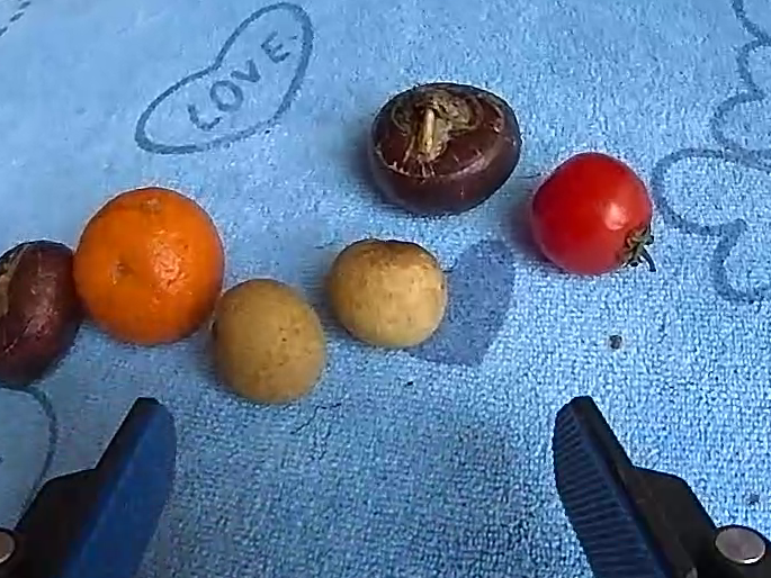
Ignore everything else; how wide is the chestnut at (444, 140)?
1.5 inches
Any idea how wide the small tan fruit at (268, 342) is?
1.0 inches
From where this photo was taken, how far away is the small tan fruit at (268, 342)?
5.7 inches
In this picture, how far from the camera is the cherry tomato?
5.9 inches
